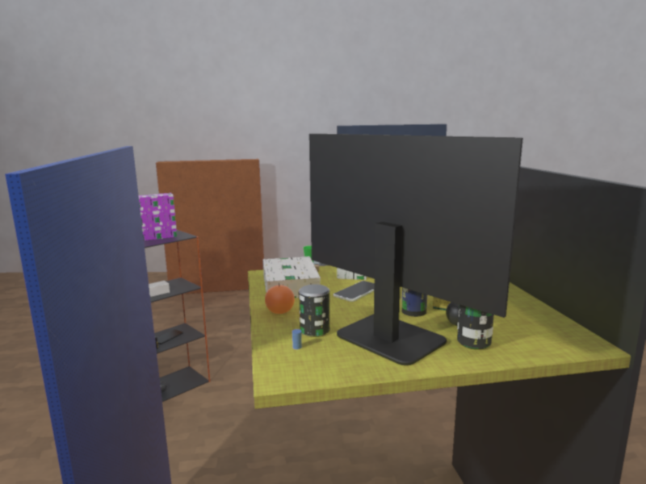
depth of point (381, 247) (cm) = 103
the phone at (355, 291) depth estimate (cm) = 138
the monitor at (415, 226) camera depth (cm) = 99
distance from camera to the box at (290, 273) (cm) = 139
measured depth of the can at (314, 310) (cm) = 109
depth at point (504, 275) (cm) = 86
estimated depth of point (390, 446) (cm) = 210
